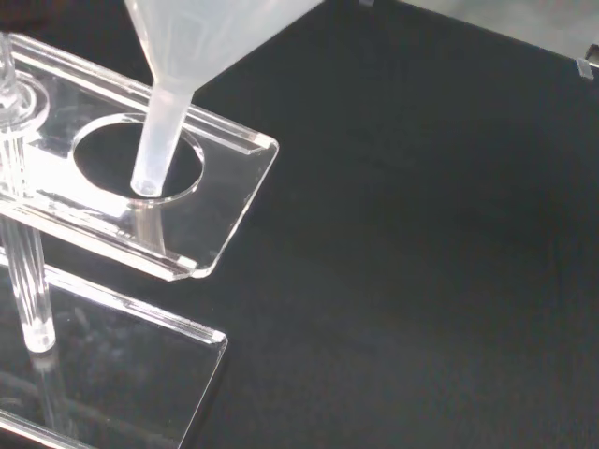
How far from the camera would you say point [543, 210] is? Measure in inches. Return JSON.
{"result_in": 21}
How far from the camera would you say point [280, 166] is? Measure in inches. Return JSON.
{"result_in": 19}
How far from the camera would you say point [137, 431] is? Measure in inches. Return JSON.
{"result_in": 12}
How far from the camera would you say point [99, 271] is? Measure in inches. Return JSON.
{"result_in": 15}
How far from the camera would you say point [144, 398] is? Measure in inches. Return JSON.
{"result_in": 13}
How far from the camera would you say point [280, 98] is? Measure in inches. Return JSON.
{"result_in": 22}
